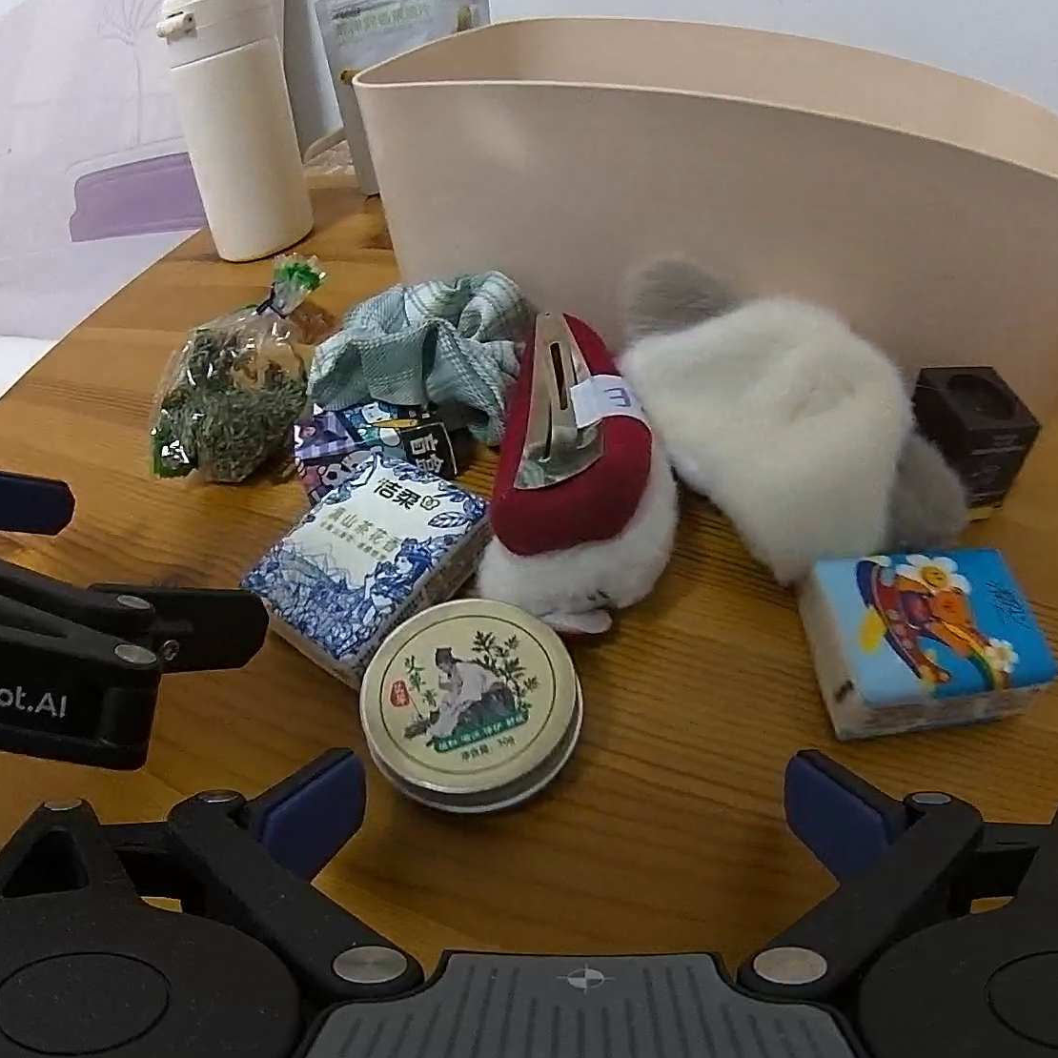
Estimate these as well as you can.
Input: To grasp the round tin @ [469, 703], what opening width is needed? (in inches)
Output: Roughly 2.1 inches
Input: Work out how far the red hair clip @ [567, 437] is from the beige bin @ [782, 208]. (in inches)
Output: Roughly 3.9 inches
Input: What's the camera's distance to the red hair clip @ [567, 437]? (in inches)
Output: Roughly 7.5 inches
Input: how far between the colourful tissue pack @ [928, 641] and the round tin @ [469, 703]
(in inches)
Output: Roughly 4.6 inches
Input: which one is more distant the colourful tissue pack @ [928, 641] or the white furry hat @ [792, 409]
Output: The white furry hat
